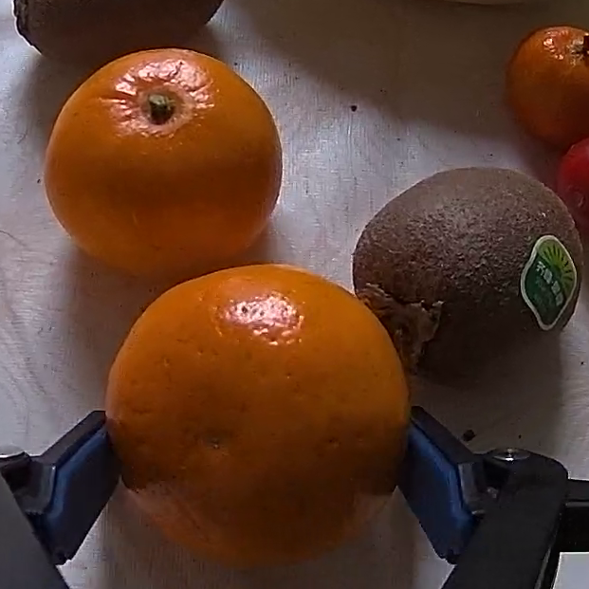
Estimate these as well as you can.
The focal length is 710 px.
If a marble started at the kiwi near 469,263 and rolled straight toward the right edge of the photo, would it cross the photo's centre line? no
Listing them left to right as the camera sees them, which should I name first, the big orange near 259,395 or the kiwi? the big orange
